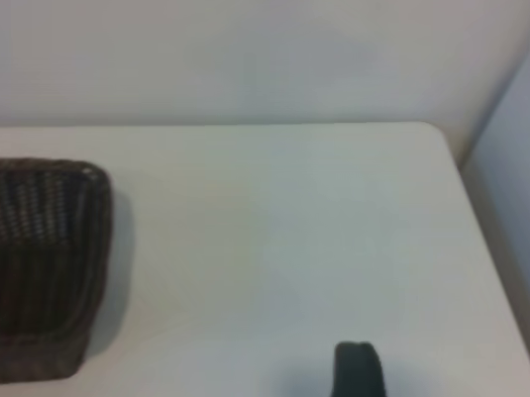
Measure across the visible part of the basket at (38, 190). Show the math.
Actual size ≈ 21.3 cm
Edges: (30, 159), (30, 381)
Size in pixels = 381 − 159 = 222 px
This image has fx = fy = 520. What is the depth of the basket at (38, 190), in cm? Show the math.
Distance from the camera = focal length × actual size / size in pixels = 520 × 21.3 / 222 = 49.9 cm
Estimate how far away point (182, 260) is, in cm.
57.6
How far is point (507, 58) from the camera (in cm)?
65.7
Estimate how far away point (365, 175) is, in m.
0.663
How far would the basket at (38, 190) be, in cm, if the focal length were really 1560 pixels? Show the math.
Distance from the camera = focal length × actual size / size in pixels = 1560 × 21.3 / 222 = 149.7 cm
